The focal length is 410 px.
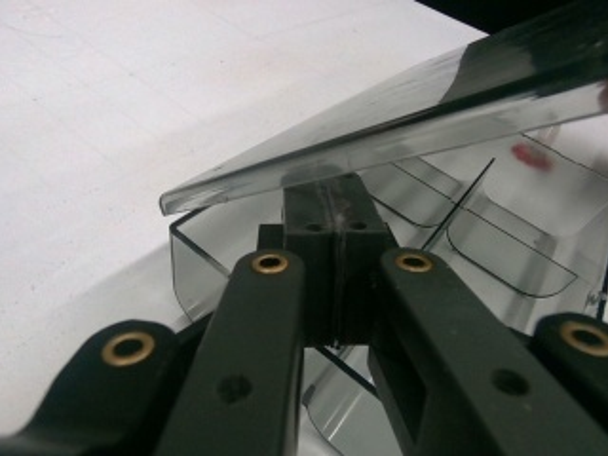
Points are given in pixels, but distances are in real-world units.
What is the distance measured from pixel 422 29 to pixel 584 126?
198 mm

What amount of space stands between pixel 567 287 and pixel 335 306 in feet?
0.611

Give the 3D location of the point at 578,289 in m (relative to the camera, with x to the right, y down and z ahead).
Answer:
(0.141, 0.032, 0.212)

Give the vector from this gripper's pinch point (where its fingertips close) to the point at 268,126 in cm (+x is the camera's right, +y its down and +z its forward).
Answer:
(-2.4, -5.8, 14.5)

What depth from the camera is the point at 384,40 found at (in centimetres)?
40.5

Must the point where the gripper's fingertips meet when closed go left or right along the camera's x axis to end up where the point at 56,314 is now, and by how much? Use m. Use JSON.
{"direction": "left", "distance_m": 0.090}

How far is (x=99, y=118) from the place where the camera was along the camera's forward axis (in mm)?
222

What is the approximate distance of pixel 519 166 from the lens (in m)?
0.288

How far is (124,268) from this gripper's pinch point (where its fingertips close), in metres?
0.093

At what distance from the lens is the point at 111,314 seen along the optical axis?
0.483 ft

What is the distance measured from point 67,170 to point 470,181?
22.5 centimetres

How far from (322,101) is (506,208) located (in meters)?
0.139

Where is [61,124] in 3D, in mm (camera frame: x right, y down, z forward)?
(-126, -54, 212)

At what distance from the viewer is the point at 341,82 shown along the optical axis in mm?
317

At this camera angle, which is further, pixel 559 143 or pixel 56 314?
pixel 559 143

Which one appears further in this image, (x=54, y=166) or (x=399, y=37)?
(x=399, y=37)

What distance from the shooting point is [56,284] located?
0.150 metres

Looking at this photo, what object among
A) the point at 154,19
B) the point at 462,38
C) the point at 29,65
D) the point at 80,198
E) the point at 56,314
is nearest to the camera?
the point at 56,314

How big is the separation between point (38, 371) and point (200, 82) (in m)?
0.202

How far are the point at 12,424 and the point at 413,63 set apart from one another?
381 mm

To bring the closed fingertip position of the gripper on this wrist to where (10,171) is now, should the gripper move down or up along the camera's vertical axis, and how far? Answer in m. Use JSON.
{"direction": "up", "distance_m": 0.021}

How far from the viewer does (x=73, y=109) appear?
0.223m

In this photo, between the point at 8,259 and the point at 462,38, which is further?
the point at 462,38

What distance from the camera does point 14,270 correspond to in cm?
15.0

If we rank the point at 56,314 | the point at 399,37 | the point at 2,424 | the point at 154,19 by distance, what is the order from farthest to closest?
the point at 399,37 > the point at 154,19 > the point at 56,314 > the point at 2,424

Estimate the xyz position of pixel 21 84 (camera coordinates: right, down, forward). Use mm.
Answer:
(-159, -81, 227)

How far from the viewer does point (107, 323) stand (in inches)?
5.68
